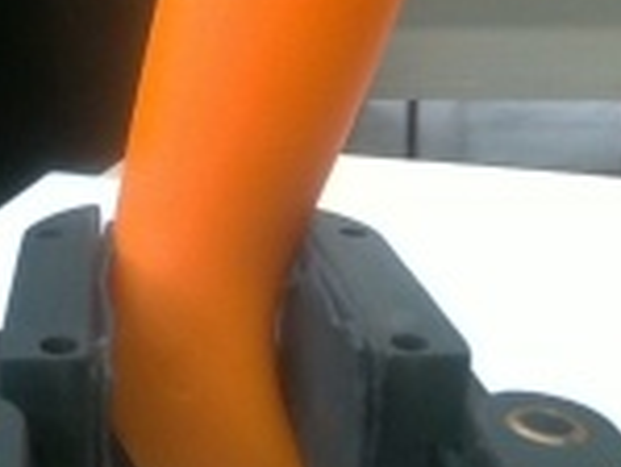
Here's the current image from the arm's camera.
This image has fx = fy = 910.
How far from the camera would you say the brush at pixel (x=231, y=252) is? I'd estimate 3.3 inches.
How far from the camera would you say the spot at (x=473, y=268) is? I'd estimate 16.5 inches.
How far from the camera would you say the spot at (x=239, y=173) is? I'd estimate 3.2 inches.
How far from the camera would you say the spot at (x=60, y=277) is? I'd estimate 3.3 inches.
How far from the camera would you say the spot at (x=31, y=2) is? I'd estimate 55.8 inches.
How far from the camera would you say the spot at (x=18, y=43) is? I'd estimate 55.0 inches.
